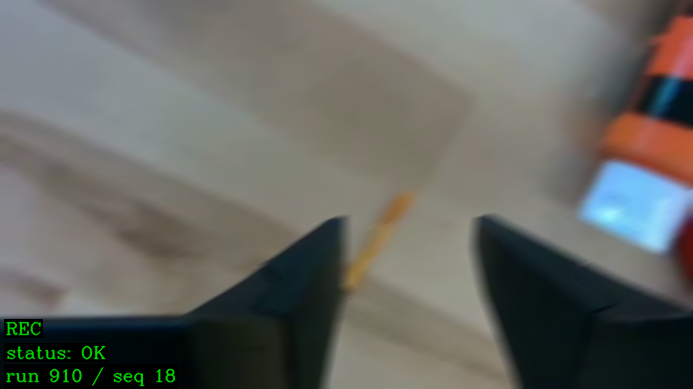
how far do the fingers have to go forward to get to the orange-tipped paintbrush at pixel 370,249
2.8 centimeters
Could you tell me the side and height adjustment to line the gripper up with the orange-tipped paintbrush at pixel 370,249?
1.5 centimeters to the left, 2.2 centimeters down
